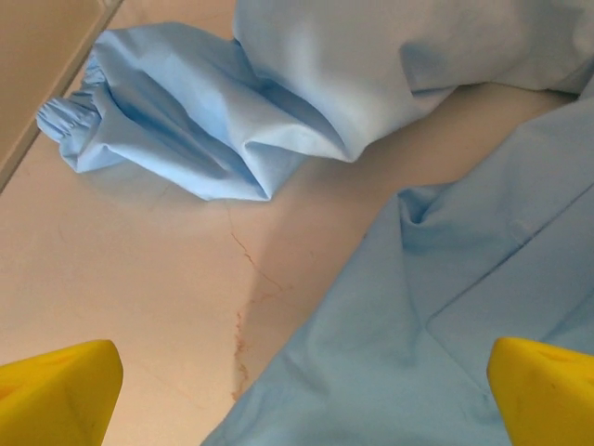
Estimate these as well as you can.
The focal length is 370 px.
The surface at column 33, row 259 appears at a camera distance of 22.3 cm.
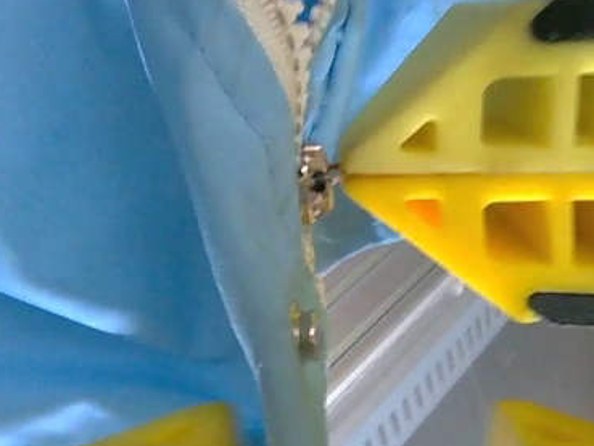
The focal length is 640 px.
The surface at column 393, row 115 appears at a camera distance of 9.7 cm.
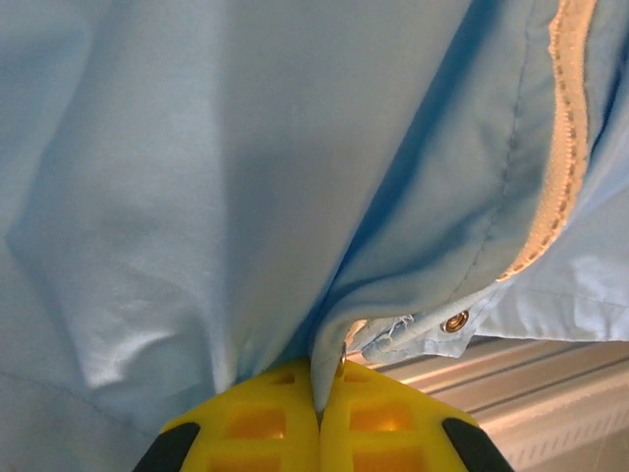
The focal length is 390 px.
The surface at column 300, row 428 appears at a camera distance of 6.3 cm.
